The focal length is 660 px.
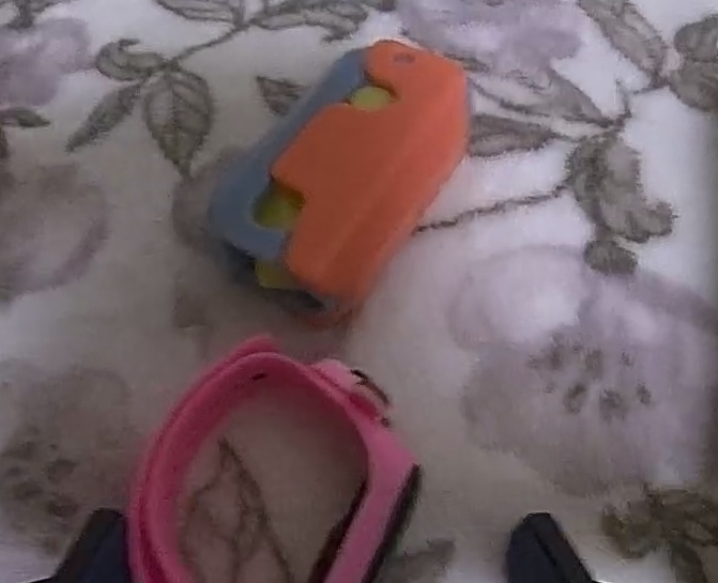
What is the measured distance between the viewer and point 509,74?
17.8 centimetres

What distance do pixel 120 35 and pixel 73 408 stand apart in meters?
0.127

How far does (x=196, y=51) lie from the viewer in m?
0.188

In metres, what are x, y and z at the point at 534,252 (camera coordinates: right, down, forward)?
(0.041, -0.009, 0.150)

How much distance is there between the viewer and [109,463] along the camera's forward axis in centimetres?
12.9

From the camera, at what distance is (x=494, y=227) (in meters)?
0.153

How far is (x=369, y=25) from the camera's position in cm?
19.0

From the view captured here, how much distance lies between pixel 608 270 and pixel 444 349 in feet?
0.147

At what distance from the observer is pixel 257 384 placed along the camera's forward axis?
5.22 inches

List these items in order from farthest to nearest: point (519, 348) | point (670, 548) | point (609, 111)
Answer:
1. point (609, 111)
2. point (519, 348)
3. point (670, 548)

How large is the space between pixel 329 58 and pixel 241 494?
0.406ft

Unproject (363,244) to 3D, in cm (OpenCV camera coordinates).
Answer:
(0.1, -0.9, 13.3)

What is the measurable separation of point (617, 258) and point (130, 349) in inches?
4.53

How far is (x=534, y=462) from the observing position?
0.127 metres

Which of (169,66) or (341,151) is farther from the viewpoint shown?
(169,66)

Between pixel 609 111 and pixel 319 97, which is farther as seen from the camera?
pixel 609 111

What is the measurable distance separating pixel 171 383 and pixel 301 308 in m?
0.033

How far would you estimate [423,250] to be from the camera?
0.151m

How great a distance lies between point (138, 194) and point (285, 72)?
0.182 feet

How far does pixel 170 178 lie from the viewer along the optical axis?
16.4 cm

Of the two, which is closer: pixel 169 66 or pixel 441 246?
pixel 441 246

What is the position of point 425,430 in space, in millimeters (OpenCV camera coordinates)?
(14, 28, 131)

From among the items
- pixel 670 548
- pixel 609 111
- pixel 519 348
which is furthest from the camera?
pixel 609 111
